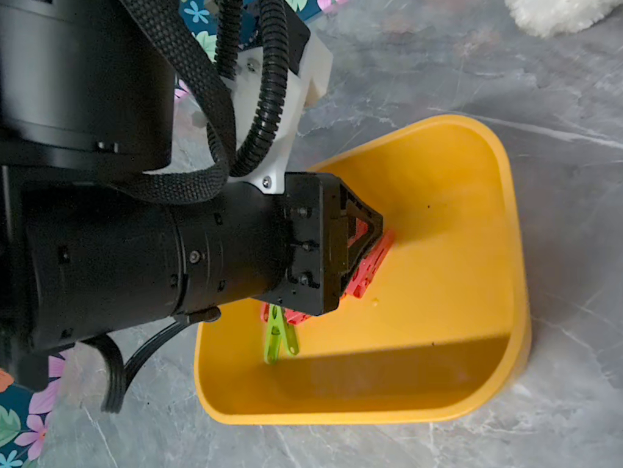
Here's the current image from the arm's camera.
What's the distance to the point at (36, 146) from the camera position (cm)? about 11.3 centimeters
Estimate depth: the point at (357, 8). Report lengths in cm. about 46.0 centimeters
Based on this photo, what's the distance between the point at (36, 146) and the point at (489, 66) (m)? about 0.306 meters
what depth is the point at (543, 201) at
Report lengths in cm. about 25.0 centimeters
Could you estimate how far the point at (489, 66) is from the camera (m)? about 0.315 meters
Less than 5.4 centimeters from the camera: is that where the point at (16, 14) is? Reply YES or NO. NO
